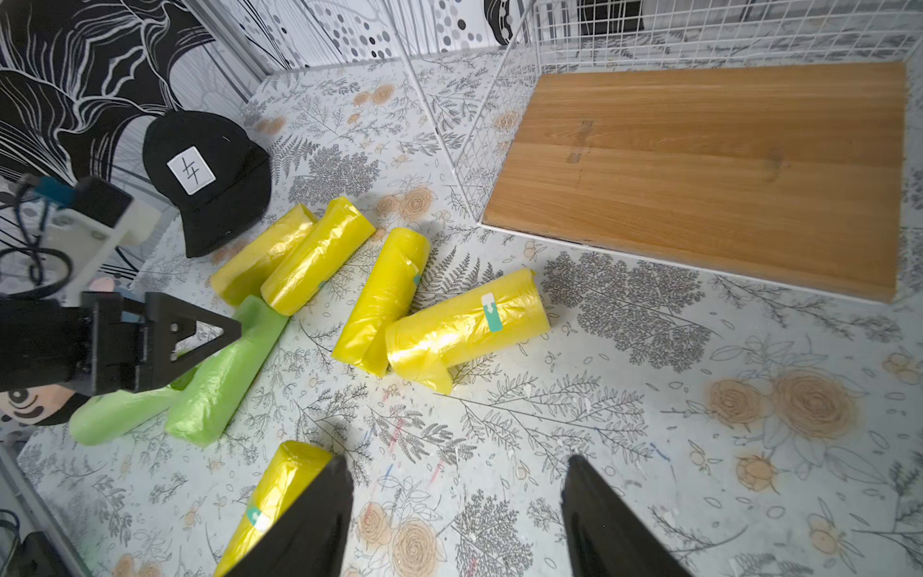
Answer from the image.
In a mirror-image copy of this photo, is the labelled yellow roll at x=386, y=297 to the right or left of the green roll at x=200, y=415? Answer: Left
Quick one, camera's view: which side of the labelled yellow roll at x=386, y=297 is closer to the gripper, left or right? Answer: Right
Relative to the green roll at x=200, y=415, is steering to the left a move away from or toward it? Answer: Toward
